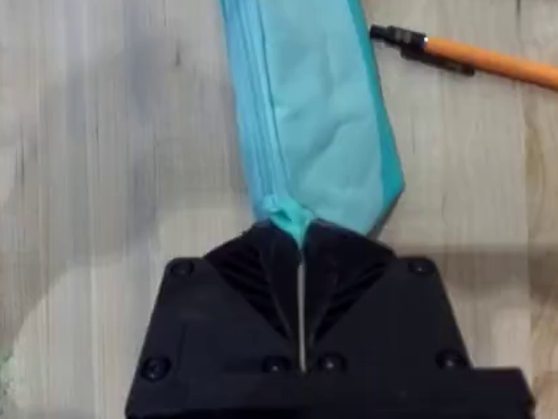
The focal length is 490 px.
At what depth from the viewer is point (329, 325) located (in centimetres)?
14.3

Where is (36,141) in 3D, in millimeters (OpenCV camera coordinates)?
(-173, -49, 352)

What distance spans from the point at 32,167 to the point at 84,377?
153 millimetres

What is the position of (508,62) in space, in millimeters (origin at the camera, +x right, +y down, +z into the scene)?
(126, -81, 260)

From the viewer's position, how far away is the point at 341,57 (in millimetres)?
213

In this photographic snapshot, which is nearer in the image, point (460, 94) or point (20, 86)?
point (460, 94)

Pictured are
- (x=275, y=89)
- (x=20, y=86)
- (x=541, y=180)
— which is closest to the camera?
(x=275, y=89)

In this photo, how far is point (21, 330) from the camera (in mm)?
361

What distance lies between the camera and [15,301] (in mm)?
362

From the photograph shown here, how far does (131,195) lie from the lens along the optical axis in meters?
0.334

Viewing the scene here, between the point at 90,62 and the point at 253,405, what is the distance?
29.9 centimetres

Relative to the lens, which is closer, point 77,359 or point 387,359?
point 387,359

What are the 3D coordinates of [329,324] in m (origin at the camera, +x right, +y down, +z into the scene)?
(0.015, 0.034, 0.144)

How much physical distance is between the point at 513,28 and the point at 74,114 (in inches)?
11.35

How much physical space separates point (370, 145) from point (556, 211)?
12.7cm

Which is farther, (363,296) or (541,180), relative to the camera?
(541,180)

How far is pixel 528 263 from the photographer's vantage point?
0.883 ft

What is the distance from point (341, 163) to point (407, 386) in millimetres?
116

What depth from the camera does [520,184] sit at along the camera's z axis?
269mm

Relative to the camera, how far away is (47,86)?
348mm

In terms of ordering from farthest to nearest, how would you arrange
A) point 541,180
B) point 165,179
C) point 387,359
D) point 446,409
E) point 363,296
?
point 165,179, point 541,180, point 363,296, point 387,359, point 446,409

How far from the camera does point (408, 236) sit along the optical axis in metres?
0.286

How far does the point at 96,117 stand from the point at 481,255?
0.267m
